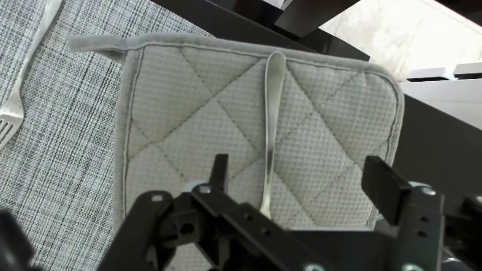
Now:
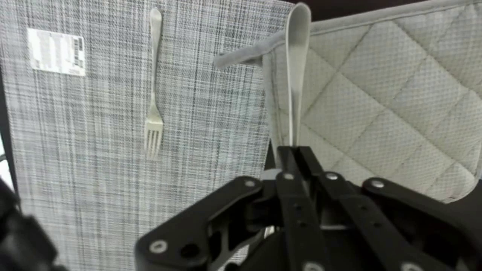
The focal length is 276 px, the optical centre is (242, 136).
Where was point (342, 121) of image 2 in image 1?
[207, 158]
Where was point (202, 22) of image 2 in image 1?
[109, 21]
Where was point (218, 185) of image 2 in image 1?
[72, 214]
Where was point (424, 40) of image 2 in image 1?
[312, 93]
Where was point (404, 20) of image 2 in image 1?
[295, 66]
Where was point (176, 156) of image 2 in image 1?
[28, 163]
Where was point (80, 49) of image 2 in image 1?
out of view
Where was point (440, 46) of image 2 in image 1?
[328, 105]
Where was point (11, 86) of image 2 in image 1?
out of view
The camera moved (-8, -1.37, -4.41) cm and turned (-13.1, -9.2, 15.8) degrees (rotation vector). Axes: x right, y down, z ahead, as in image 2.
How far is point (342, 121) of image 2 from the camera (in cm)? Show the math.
Match in image 1: (207, 158)
Lens distortion: small
With the camera's turn undone = (207, 158) rotated by (13.1, 9.2, -15.8) degrees = (250, 98)
Disparity in x = 250 − 342 = -92 px
Pixels from centre = 250 − 242 = 8 px
Depth = (focal length × move right − pixels from centre × move ahead) ÷ disparity = (276 × (-8) − 8 × (-4.41)) ÷ (-92) = (-2208 − (-35.28)) ÷ (-92) = -2172.72 ÷ (-92) = 23.6 cm
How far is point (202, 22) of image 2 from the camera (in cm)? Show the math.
Match in image 1: (109, 21)
Lens distortion: small
With the camera's turn undone = (109, 21) rotated by (13.1, 9.2, -15.8) degrees = (113, -11)
Disparity in x = 113 − 202 = -89 px
Pixels from centre = 113 − 242 = -129 px
Depth = (focal length × move right − pixels from centre × move ahead) ÷ disparity = (276 × (-8) − (-129) × (-4.41)) ÷ (-89) = (-2208 − 568.89) ÷ (-89) = -2776.89 ÷ (-89) = 31.2 cm
